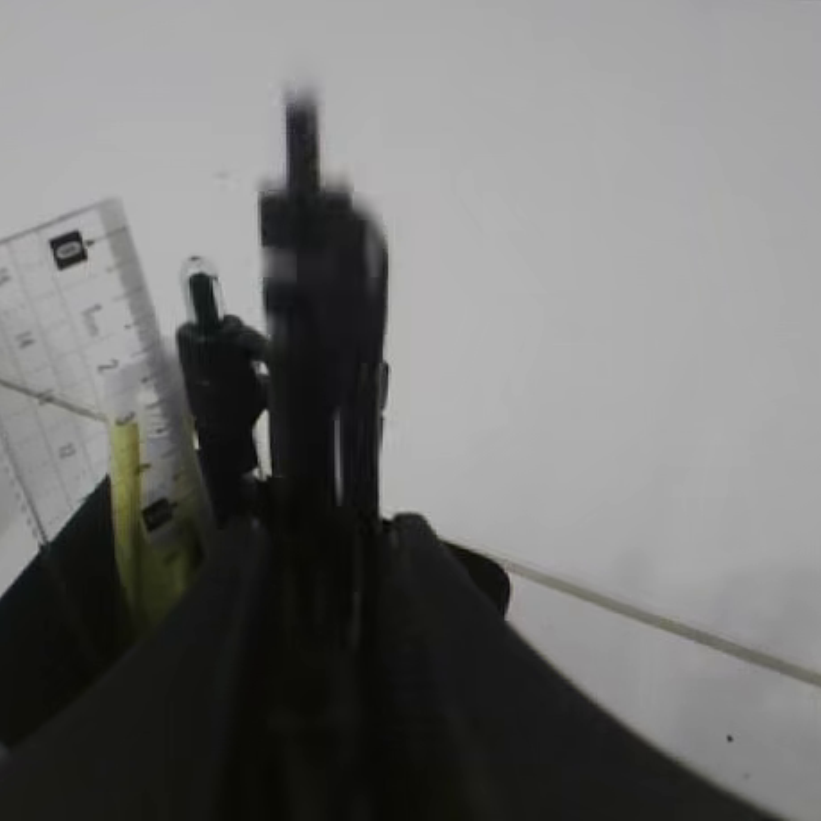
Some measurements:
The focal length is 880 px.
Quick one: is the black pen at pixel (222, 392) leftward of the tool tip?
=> yes
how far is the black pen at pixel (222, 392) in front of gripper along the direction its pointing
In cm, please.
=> 2.9 centimeters
